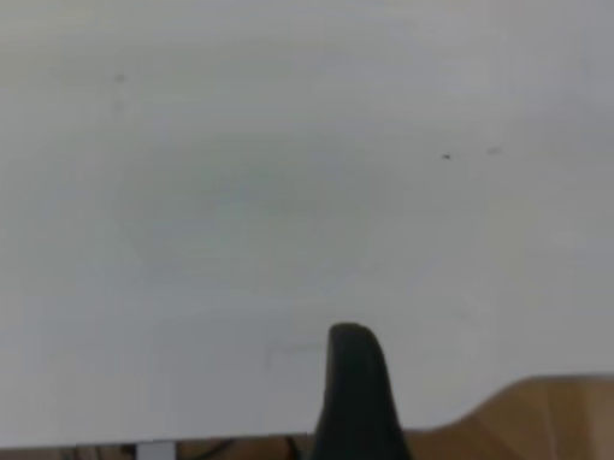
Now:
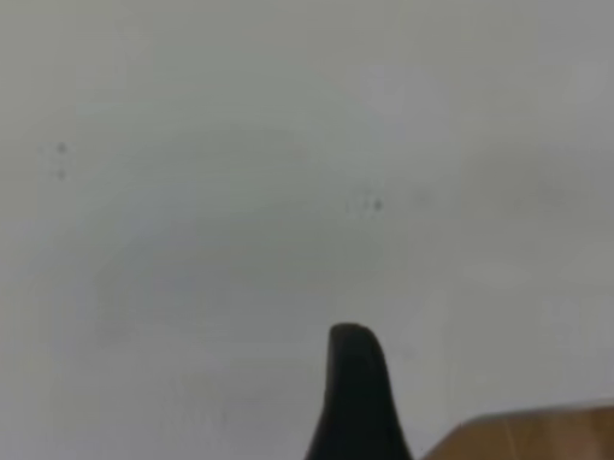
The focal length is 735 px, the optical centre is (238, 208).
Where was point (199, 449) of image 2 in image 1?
[245, 394]
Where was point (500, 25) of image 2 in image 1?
out of view
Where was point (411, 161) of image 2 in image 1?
[482, 115]
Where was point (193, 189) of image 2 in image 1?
[251, 132]
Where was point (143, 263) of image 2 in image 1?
[198, 205]
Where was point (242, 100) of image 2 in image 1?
[307, 40]
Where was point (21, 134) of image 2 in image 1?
[79, 64]
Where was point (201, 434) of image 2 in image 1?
[248, 379]
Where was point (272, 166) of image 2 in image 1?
[335, 112]
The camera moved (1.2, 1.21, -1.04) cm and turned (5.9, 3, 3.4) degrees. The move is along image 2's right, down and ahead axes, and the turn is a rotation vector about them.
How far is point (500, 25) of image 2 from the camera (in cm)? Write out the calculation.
Match in image 1: out of view, so can't triangulate
Depth by eye: about 51.8 cm
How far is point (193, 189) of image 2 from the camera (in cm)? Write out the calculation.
Match in image 1: (251, 132)
Lens distortion: small
Without the rotation = (251, 132) rotated by (-5.9, -3, -3.4) degrees = (210, 208)
Shift in y = 208 - 189 = 19 px
Pixels from centre = 208 - 208 = 0 px
Depth = (focal length * move down - pixels from centre * move ahead) / shift = (735 * 1.21 - 0 * (-1.04)) / 19 = (889.35 - 0) / 19 = 889.35 / 19 = 46.8 cm
